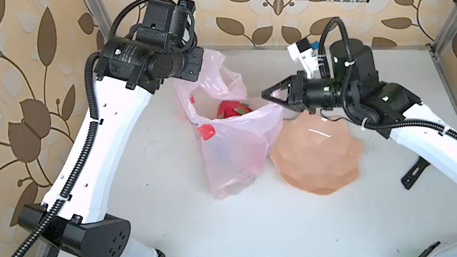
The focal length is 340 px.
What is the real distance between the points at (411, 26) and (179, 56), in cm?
92.9
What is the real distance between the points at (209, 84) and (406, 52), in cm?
81.2
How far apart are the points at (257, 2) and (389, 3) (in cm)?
43.7
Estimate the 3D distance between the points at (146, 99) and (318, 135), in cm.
61.4
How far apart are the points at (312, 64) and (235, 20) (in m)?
0.565
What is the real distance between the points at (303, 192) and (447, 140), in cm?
44.0
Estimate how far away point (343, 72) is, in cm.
57.0
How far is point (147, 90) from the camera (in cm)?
46.6
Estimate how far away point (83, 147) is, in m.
0.412
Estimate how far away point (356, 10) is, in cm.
113.5
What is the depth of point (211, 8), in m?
1.130
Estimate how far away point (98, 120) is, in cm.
42.8
